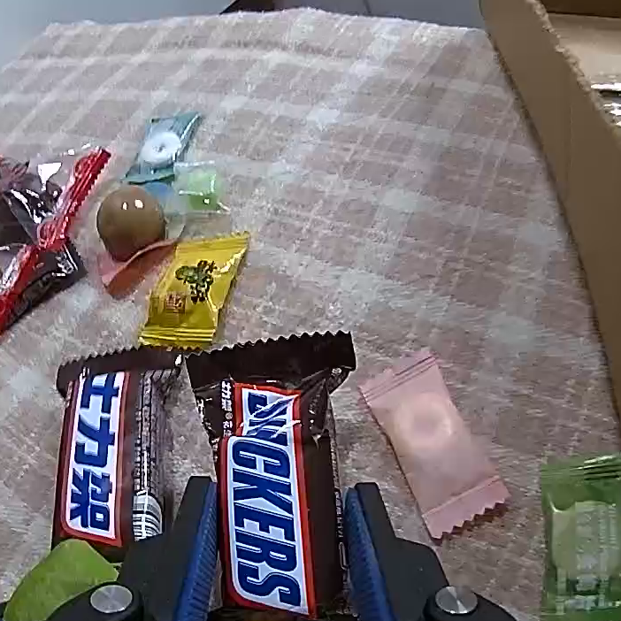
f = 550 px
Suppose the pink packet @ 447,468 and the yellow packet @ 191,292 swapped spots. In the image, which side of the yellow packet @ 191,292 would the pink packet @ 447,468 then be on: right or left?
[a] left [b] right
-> [a] left
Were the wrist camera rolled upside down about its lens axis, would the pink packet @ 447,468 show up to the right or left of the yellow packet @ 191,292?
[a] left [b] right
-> [a] left
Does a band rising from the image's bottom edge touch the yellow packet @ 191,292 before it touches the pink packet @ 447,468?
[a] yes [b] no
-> [b] no
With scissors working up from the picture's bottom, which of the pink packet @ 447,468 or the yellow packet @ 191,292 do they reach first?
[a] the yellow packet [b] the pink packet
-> [b] the pink packet
